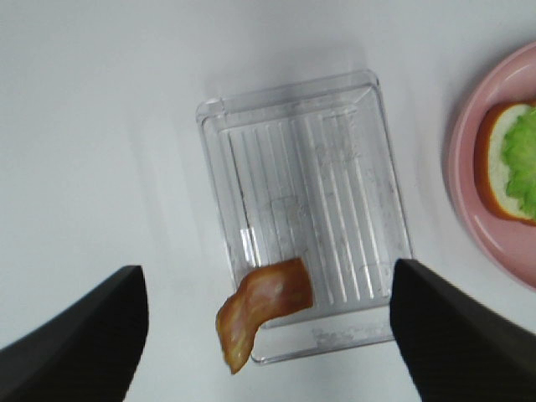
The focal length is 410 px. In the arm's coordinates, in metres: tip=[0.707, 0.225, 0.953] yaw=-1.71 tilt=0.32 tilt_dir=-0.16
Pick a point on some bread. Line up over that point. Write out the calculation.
Bread: pixel (492, 172)
Going straight down, the gripper lands at: (259, 209)
Gap right in the picture ≈ 0.179 m
Gap up in the picture ≈ 0.034 m
Picture right, in the arm's axes = (cos(yaw), sin(yaw)) = (cos(-1.71), sin(-1.71)) = (-0.139, -0.990)
Picture up, in the arm's axes = (-sin(yaw), cos(yaw)) = (0.990, -0.139)
Move = gap right × picture right + gap up × picture up = 0.179 × (-0.139, -0.990) + 0.034 × (0.990, -0.139) = (0.009, -0.182) m
New position = tip + move = (0.707, 0.225) + (0.009, -0.182) = (0.716, 0.043) m
Length of the move = √(0.009² + (-0.182)²) = 0.182 m
Lined up already (within 0.02 m)? 0.182 ≥ 0.02, so no
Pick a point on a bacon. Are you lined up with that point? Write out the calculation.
Bacon: pixel (274, 291)
Going straight down, the gripper lands at: (259, 209)
Gap right in the picture ≈ 0.013 m
Gap up in the picture ≈ -0.066 m
Picture right, in the arm's axes = (cos(yaw), sin(yaw)) = (cos(-1.71), sin(-1.71)) = (-0.139, -0.990)
Picture up, in the arm's axes = (-sin(yaw), cos(yaw)) = (0.990, -0.139)
Move = gap right × picture right + gap up × picture up = 0.013 × (-0.139, -0.990) + (-0.066) × (0.990, -0.139) = (-0.067, -0.004) m
New position = tip + move = (0.707, 0.225) + (-0.067, -0.004) = (0.640, 0.221) m
Length of the move = √((-0.067)² + (-0.004)²) = 0.067 m
Lined up (within 0.02 m)? 0.067 ≥ 0.02, so no
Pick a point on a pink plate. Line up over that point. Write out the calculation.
Pink plate: pixel (508, 242)
Going straight down, the gripper lands at: (259, 209)
Gap right in the picture ≈ 0.203 m
Gap up in the picture ≈ -0.023 m
Picture right, in the arm's axes = (cos(yaw), sin(yaw)) = (cos(-1.71), sin(-1.71)) = (-0.139, -0.990)
Picture up, in the arm's axes = (-sin(yaw), cos(yaw)) = (0.990, -0.139)
Move = gap right × picture right + gap up × picture up = 0.203 × (-0.139, -0.990) + (-0.023) × (0.990, -0.139) = (-0.051, -0.198) m
New position = tip + move = (0.707, 0.225) + (-0.051, -0.198) = (0.656, 0.027) m
Length of the move = √((-0.051)² + (-0.198)²) = 0.204 m
Lined up already (within 0.02 m)? 0.204 ≥ 0.02, so no
